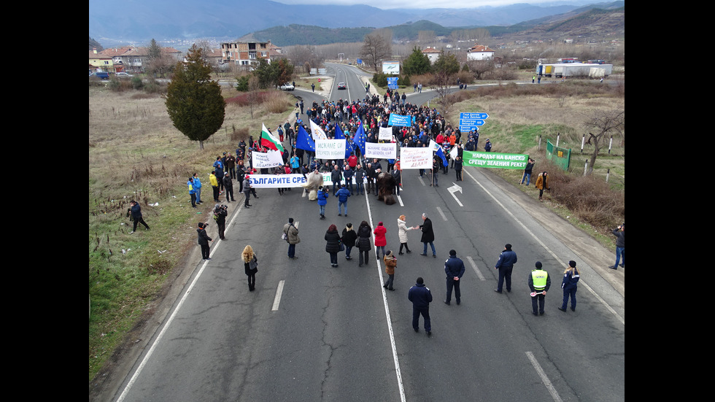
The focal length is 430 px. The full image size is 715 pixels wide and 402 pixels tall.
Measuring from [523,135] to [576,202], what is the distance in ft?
54.4

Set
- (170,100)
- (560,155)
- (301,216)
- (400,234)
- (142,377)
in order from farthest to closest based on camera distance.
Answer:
1. (170,100)
2. (560,155)
3. (301,216)
4. (400,234)
5. (142,377)

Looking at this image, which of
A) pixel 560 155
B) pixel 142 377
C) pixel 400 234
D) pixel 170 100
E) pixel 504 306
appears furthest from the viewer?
pixel 170 100

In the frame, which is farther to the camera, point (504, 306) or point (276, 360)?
point (504, 306)

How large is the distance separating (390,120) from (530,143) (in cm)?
1130

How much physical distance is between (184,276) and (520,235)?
39.4ft

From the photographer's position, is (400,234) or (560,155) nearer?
(400,234)

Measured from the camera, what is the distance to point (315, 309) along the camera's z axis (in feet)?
37.0

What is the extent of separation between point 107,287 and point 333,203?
32.6ft

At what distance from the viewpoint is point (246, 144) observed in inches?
1318

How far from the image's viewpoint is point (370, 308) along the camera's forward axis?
11.3m

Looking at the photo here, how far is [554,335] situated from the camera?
10.1m

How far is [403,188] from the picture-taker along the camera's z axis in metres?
22.3

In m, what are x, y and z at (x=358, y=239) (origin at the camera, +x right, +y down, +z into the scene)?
(0.03, 1.24, 13.70)

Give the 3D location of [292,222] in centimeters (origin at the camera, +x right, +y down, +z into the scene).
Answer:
(-208, 70, 1367)

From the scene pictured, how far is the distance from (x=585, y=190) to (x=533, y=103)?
37.5m

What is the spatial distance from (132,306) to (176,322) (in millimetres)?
1858

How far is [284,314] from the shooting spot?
1112cm

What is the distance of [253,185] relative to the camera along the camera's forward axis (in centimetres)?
2039

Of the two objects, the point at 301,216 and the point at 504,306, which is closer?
the point at 504,306

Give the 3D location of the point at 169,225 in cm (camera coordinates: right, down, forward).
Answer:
(-773, 102, 1766)

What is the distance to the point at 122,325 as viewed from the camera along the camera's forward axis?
11008 mm

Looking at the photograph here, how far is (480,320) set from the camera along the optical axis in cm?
1070
